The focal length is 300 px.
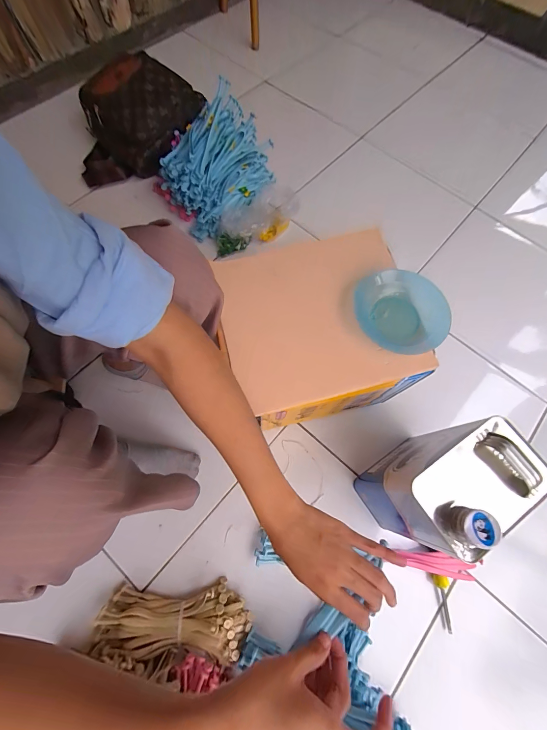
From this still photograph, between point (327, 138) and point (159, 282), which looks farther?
point (327, 138)

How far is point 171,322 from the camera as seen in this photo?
0.826 feet

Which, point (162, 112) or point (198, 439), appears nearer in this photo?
point (198, 439)

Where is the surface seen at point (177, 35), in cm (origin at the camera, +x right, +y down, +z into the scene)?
(-28.5, -97.6, 90.0)

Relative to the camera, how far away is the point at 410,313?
0.418 meters

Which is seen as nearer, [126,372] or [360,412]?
[126,372]

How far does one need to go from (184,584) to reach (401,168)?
1105 mm

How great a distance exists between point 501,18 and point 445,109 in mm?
310

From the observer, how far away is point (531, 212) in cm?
147.0

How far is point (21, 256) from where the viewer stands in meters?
0.173

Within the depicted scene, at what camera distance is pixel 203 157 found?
0.658 meters

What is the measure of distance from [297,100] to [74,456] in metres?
1.116

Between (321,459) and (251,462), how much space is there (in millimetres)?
342

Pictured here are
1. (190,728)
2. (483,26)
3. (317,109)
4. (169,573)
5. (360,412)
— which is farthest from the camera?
(483,26)

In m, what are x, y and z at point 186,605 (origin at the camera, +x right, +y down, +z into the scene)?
(-0.138, 0.385, 0.485)

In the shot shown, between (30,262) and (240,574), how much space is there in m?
0.545

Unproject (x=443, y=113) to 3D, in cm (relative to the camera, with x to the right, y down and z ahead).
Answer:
(57.5, -85.2, 102.8)

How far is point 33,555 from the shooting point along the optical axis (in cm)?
18.8

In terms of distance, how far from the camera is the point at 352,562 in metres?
0.303

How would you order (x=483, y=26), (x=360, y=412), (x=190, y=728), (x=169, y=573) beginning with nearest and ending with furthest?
(x=190, y=728) → (x=169, y=573) → (x=360, y=412) → (x=483, y=26)

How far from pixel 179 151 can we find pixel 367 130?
60.8 cm

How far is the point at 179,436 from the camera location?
60.4cm

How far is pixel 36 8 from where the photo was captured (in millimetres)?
785
